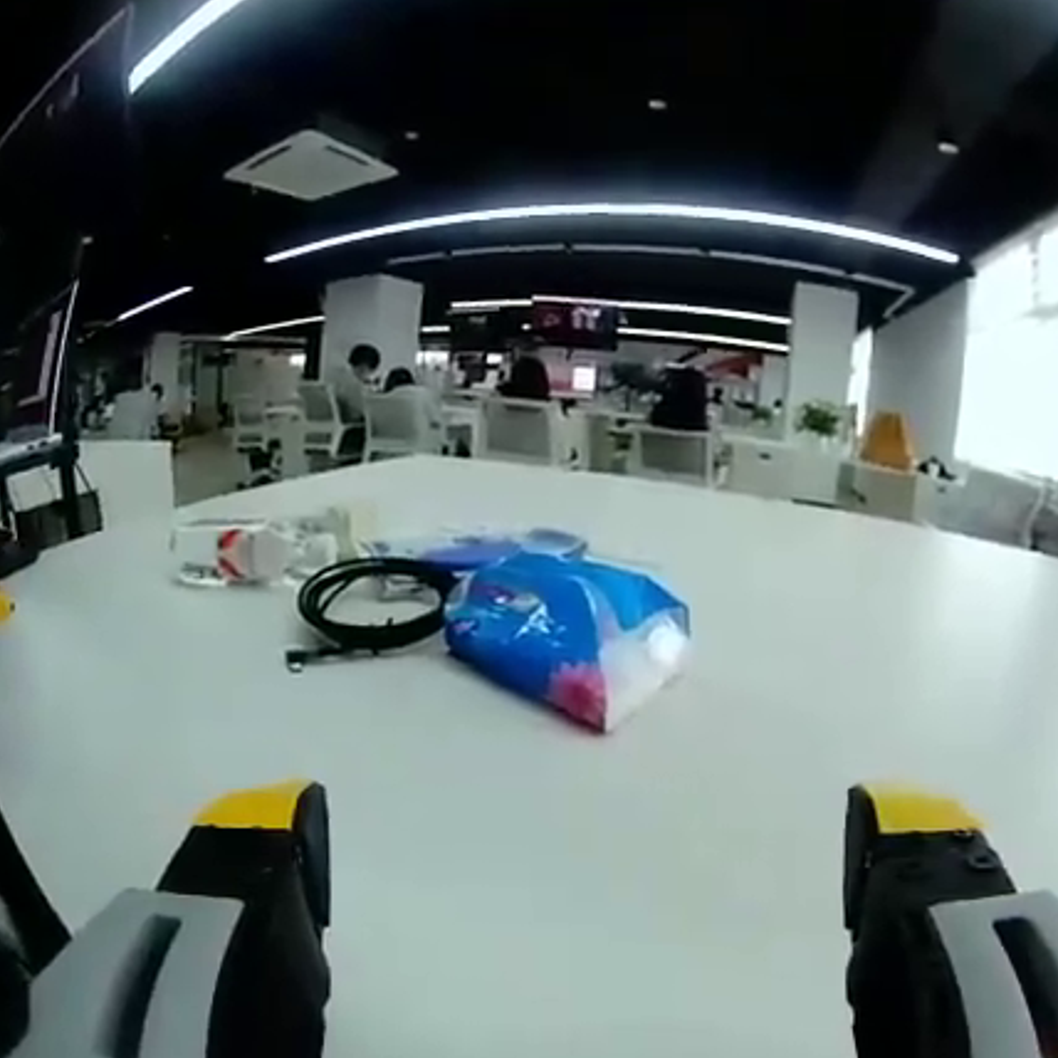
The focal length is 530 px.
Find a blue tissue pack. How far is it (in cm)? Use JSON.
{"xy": [582, 636], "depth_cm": 29.8}
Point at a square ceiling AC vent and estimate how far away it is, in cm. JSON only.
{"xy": [312, 166], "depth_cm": 287.4}
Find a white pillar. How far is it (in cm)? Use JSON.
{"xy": [372, 310], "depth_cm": 498.6}
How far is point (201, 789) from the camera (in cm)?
19.5
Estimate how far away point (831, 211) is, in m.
3.341
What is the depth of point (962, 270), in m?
3.273
